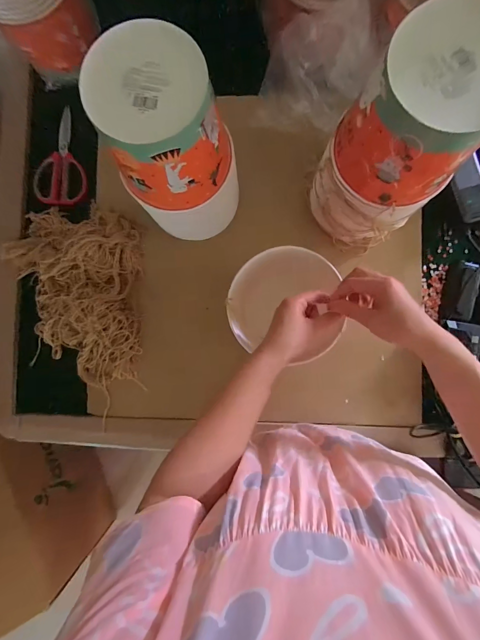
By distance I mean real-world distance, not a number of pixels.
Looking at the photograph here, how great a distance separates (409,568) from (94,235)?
56.9 centimetres

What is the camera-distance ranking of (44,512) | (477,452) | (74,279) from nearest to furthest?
(477,452), (74,279), (44,512)

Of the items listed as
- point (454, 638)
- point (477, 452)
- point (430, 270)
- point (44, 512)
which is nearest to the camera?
point (454, 638)

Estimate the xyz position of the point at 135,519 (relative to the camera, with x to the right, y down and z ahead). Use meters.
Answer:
(-0.099, 0.189, 0.299)

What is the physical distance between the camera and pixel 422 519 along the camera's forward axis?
0.845ft

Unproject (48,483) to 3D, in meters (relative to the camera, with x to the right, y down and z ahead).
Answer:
(-0.674, 0.576, 1.107)

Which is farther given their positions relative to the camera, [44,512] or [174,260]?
[44,512]

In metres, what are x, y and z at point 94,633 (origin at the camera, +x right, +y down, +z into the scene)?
(-0.090, 0.195, 0.195)

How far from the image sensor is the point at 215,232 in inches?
23.25

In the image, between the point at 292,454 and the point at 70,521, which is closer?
the point at 292,454

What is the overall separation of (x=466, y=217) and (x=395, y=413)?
0.35 metres

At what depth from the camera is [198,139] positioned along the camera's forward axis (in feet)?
1.10

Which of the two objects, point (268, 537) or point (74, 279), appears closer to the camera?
point (268, 537)

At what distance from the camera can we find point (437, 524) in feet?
0.83

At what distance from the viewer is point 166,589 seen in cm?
21.9

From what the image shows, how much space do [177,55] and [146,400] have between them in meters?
0.50

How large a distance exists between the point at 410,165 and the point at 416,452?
520mm

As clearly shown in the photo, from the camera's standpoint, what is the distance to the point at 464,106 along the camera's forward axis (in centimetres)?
28.9

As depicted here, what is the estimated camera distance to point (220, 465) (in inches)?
13.87

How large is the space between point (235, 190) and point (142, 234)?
184 mm

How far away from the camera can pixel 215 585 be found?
210 mm

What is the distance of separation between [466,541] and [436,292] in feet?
1.40

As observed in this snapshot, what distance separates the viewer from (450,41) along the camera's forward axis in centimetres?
29.5
